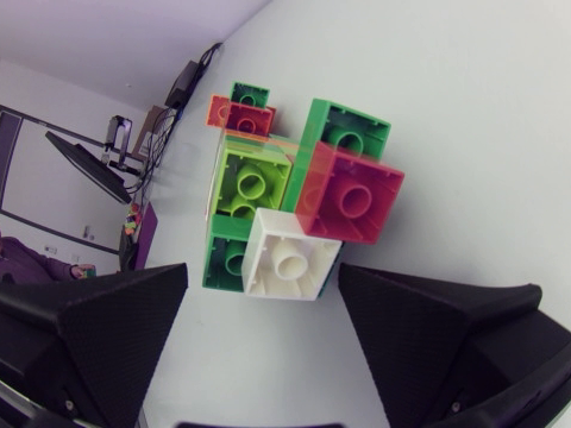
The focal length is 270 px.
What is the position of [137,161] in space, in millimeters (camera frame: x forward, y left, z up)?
(2180, 1351, 476)

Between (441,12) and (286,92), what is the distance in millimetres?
180

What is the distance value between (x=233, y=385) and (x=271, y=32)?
0.476 metres

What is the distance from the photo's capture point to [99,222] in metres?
2.246

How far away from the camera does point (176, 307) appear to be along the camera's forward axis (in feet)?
0.327

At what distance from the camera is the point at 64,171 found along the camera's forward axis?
1964 mm

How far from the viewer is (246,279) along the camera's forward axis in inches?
4.23

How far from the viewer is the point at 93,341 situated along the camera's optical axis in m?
0.047

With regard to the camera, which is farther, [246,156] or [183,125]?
[183,125]

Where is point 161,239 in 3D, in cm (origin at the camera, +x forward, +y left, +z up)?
(51.2, 25.3, -5.5)

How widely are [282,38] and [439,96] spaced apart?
0.935 ft

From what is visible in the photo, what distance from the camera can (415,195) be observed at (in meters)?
0.126

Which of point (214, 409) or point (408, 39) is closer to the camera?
point (408, 39)

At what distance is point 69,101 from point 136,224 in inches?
81.98

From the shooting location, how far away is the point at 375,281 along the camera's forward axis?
8.9 cm

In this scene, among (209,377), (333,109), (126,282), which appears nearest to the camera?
(126,282)

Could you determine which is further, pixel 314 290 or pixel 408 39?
pixel 408 39

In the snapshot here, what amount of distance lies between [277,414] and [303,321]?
0.072 m

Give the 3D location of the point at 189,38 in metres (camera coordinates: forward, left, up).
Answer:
(0.734, 0.316, 0.593)

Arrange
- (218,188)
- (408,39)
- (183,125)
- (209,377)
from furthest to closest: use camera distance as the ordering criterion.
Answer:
1. (183,125)
2. (209,377)
3. (408,39)
4. (218,188)

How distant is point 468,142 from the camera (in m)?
0.107

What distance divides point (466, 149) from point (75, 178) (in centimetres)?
289.3

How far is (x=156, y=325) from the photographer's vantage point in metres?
0.080
